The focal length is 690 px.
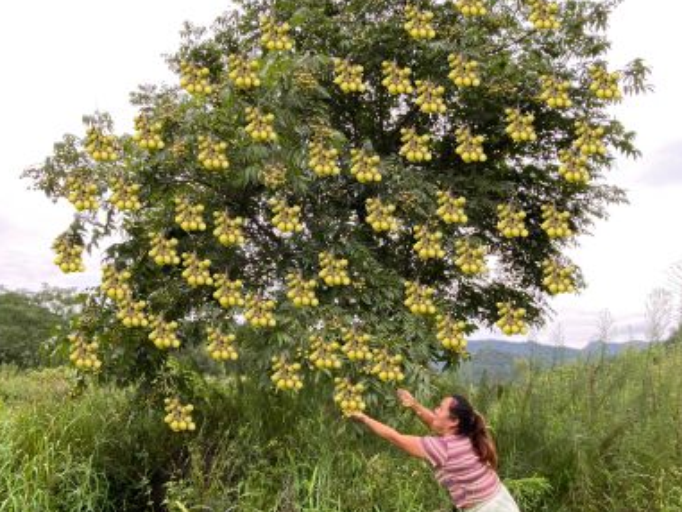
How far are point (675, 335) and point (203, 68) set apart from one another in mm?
3864

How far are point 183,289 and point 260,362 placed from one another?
0.76 metres

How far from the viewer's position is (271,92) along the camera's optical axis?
4461 mm

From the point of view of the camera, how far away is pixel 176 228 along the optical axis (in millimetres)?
4797

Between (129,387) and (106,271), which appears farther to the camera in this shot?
(129,387)

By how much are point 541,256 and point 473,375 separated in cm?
108

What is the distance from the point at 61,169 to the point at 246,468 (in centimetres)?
243

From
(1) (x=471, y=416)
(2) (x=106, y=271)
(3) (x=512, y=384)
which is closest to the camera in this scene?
(1) (x=471, y=416)

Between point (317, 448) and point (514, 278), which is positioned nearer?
point (317, 448)

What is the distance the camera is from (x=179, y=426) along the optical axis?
14.3ft

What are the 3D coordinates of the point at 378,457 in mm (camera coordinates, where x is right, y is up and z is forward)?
(231, -1244, 4262)

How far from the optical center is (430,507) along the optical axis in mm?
4261

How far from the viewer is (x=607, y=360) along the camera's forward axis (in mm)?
5218

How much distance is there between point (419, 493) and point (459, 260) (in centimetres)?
149

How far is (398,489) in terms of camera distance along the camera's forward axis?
163 inches

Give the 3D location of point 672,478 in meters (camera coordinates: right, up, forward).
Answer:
(1.94, -1.31, 4.09)

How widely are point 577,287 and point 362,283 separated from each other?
5.60 feet

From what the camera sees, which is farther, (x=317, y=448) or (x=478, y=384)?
(x=478, y=384)

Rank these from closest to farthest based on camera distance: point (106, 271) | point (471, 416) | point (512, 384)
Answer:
1. point (471, 416)
2. point (106, 271)
3. point (512, 384)

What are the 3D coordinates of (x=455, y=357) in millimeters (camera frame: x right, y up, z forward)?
(824, -728, 4985)

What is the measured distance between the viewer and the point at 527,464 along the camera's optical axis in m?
4.66

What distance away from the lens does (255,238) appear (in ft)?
16.1

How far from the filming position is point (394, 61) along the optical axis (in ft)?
16.4
